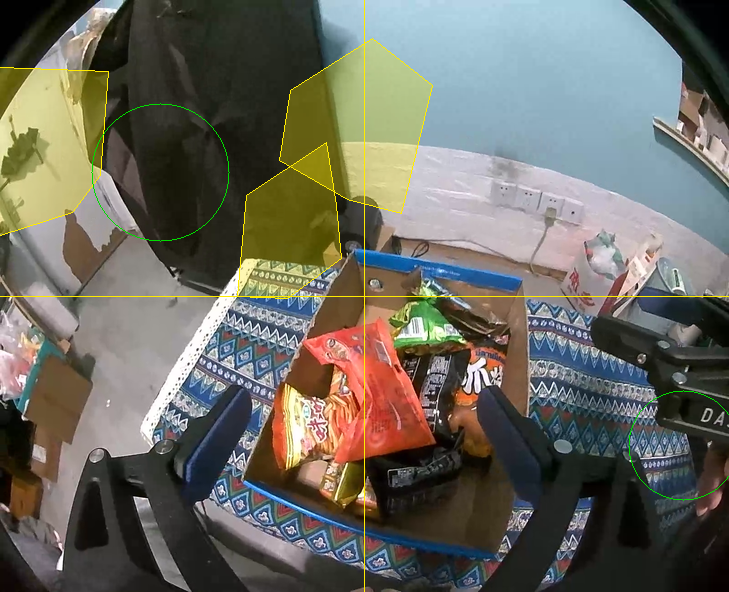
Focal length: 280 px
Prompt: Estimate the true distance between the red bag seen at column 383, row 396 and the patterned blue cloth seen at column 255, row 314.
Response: approximately 12.4 in

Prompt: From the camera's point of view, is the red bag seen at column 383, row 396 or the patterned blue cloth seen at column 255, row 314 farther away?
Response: the patterned blue cloth

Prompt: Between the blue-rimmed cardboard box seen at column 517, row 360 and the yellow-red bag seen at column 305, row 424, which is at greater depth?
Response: the blue-rimmed cardboard box

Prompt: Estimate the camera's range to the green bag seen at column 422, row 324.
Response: approximately 11.9 in

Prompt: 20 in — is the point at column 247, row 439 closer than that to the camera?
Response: yes

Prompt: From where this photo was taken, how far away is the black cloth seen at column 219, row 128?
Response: approximately 15.8 in

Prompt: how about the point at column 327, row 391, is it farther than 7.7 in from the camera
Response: yes

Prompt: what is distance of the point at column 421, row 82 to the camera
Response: approximately 23.1 in

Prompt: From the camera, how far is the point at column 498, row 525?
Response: approximately 6.4 in

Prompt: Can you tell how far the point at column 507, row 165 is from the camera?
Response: approximately 27.1 in

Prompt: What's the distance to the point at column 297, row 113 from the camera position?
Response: approximately 22.6 in

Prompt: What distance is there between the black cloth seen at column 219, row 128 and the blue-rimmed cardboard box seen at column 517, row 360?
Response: approximately 24.0 in

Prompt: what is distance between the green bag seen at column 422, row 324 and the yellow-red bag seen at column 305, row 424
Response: approximately 6.4 in

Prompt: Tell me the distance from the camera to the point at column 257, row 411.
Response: approximately 14.0 in

